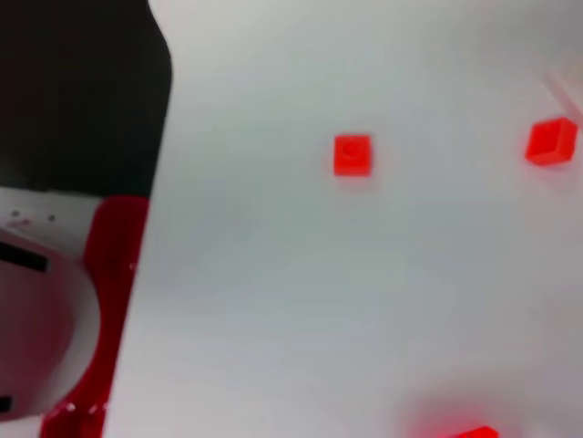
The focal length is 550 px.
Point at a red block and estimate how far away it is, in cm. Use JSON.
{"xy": [553, 137], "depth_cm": 22.7}
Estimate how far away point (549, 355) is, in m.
0.218
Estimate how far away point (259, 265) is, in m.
0.240
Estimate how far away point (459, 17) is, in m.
0.259
